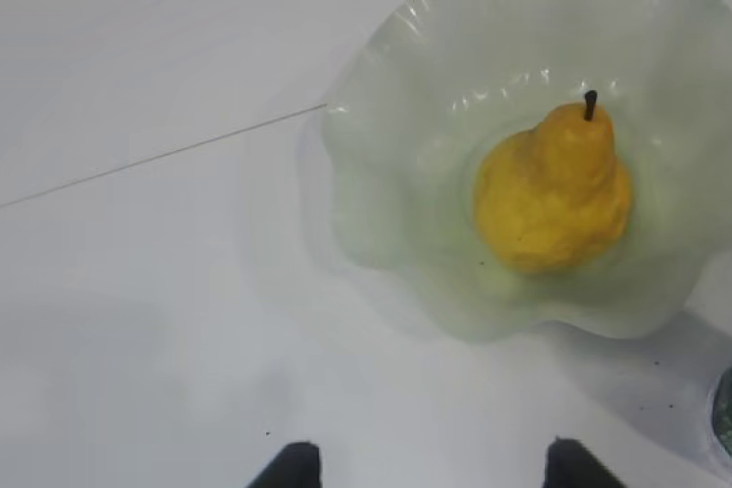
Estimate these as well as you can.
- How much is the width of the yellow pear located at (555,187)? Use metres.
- approximately 0.071 meters
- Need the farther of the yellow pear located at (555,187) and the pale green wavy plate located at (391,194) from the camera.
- the pale green wavy plate
